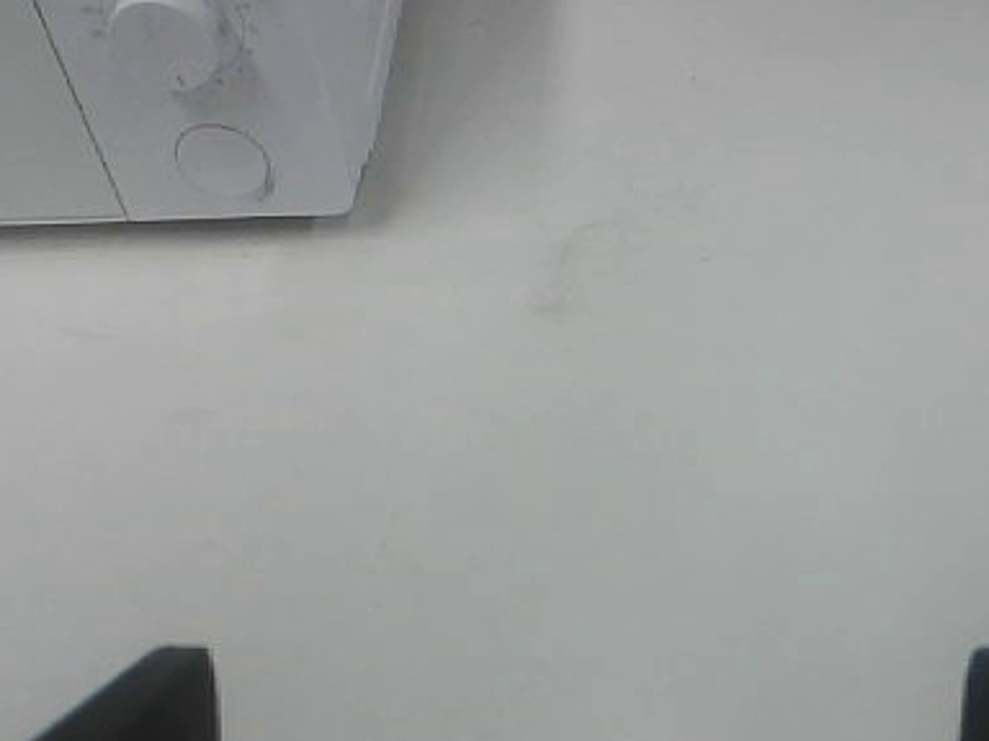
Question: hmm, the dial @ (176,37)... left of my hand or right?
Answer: left

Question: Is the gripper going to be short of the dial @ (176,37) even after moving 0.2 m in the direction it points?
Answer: yes

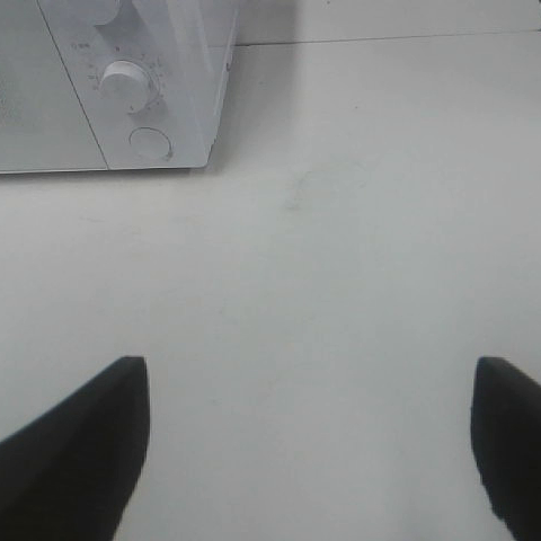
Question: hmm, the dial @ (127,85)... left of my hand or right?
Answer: left

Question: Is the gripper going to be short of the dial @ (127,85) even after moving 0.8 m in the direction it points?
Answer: no

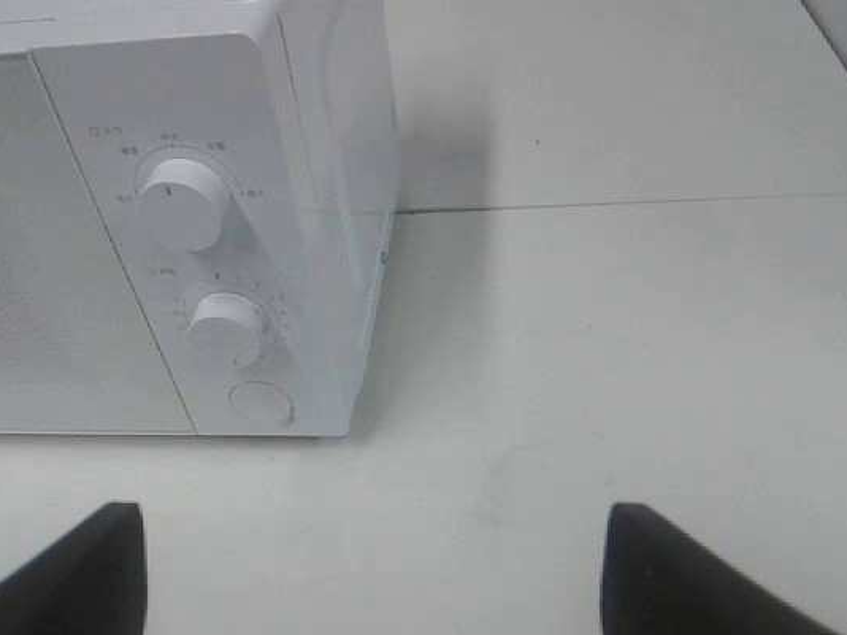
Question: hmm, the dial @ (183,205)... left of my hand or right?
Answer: left

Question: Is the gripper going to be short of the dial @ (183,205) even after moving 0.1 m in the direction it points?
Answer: yes

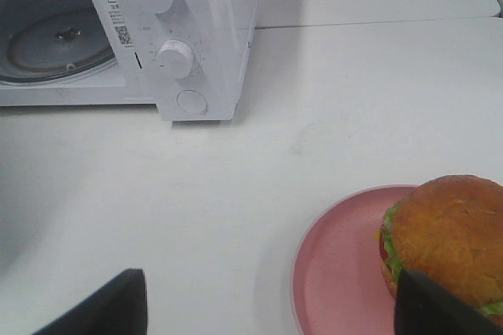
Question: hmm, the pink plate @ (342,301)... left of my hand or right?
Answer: right

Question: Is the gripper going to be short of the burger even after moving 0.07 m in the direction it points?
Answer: yes

